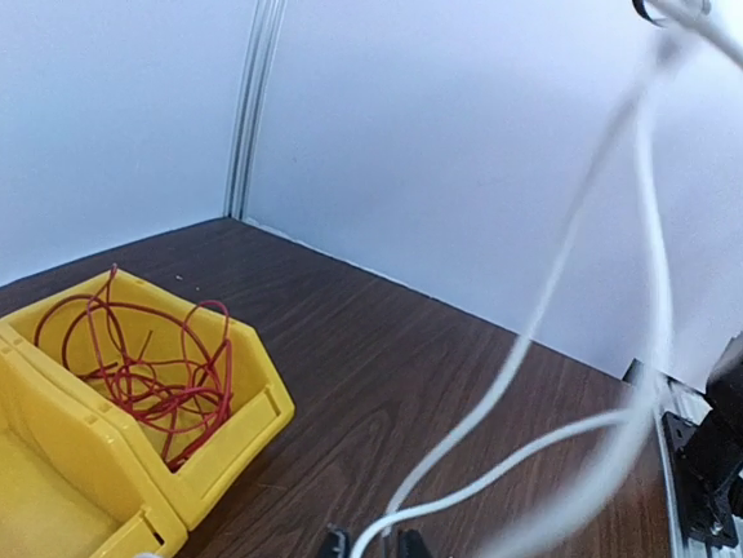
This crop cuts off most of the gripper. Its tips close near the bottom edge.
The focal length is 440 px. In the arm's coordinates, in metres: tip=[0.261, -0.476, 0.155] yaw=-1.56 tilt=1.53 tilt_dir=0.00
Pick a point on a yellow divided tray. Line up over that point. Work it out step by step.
Yellow divided tray: at (53, 504)
Spot straight below the gripper: below the image
Error right in the image ≈ -0.167 m
Error up in the image ≈ 0.067 m
Image right, in the arm's axes = (cos(yaw), sin(yaw)) = (cos(-1.56), sin(-1.56)) = (0.011, -1.000)
Image up, in the arm's axes = (-sin(yaw), cos(yaw)) = (1.000, 0.011)
Move = error right × image right + error up × image up = -0.167 × (0.011, -1.000) + 0.067 × (1.000, 0.011) = (0.065, 0.168) m
Goal = tip + move = (0.261, -0.476) + (0.065, 0.168) = (0.326, -0.308) m
Length of the move = √(0.065² + 0.168²) = 0.180 m
Already lined up (within 0.02 m)? 0.180 ≥ 0.02, so no
